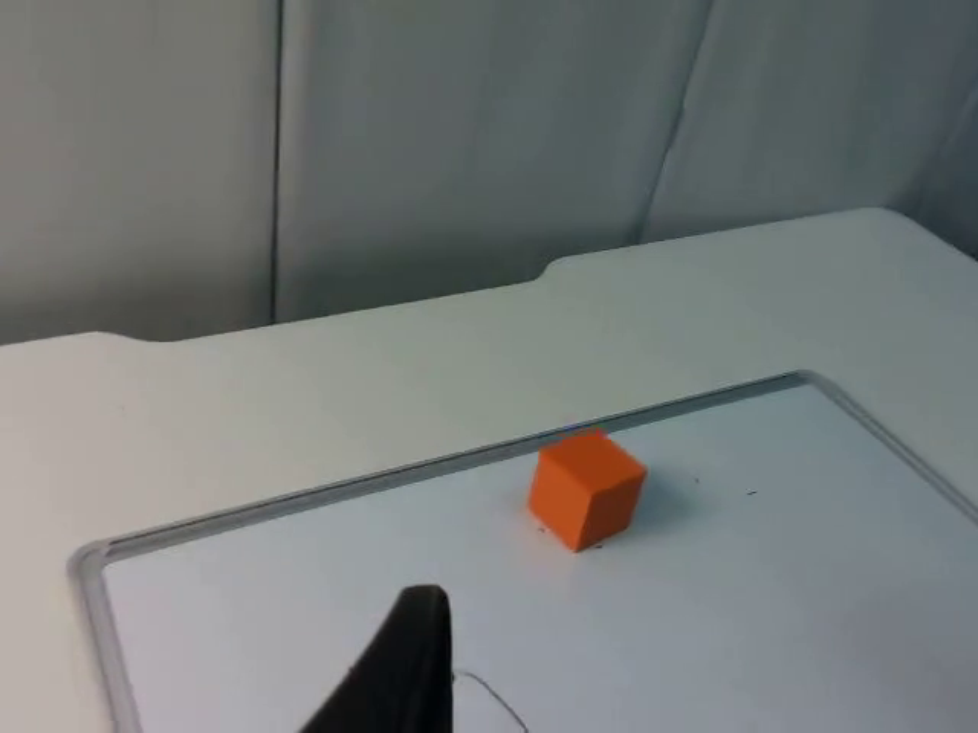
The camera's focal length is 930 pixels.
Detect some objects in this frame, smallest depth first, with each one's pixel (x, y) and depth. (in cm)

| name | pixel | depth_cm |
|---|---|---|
| orange cube | [586, 487] | 56.2 |
| whiteboard | [783, 564] | 61.3 |

